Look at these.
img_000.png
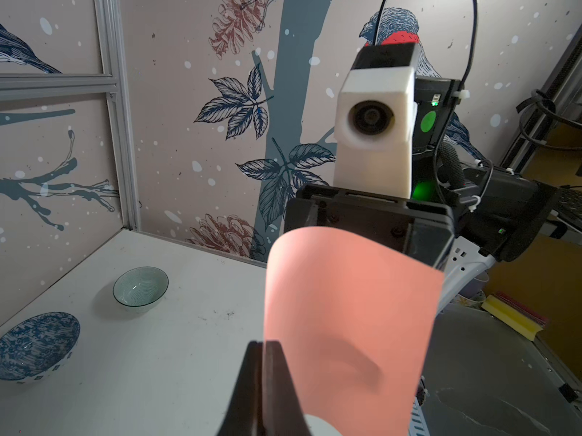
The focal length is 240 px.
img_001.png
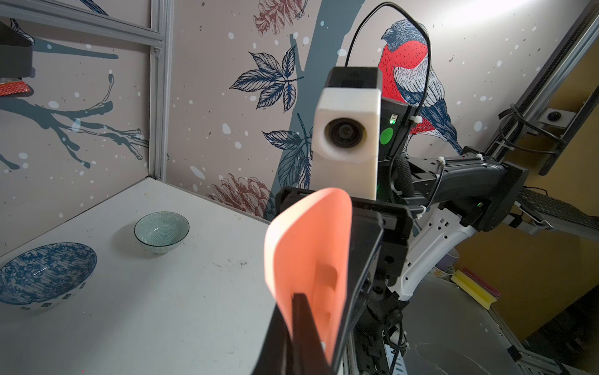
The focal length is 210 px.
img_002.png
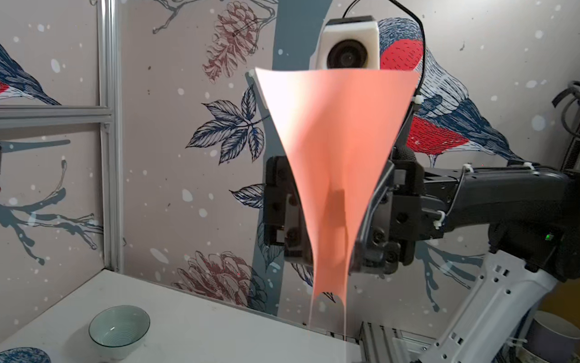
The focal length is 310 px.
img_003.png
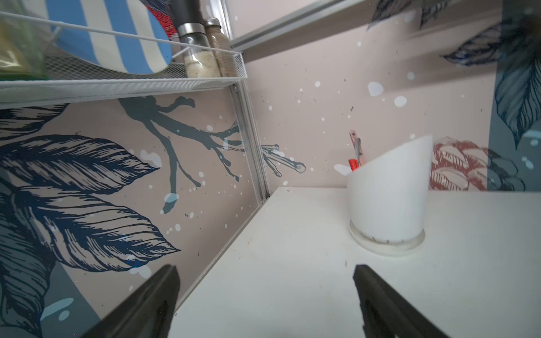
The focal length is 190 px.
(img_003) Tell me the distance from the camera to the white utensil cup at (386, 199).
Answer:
0.279 m
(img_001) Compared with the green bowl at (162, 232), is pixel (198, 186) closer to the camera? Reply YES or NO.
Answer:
NO
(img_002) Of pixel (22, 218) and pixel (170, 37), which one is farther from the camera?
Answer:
pixel (170, 37)
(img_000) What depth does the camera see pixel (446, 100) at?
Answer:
0.211 m
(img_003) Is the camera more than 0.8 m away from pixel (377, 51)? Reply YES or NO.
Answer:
NO
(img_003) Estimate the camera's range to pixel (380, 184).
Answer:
0.274 m
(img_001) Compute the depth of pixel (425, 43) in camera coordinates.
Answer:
0.551 m
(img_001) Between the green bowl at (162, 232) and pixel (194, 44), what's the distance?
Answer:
0.506 m
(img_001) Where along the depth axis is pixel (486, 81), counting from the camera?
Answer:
0.567 m
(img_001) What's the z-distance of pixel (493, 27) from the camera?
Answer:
0.521 m
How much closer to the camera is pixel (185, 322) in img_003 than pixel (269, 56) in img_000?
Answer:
0.292 m
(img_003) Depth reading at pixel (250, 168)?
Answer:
0.625 m
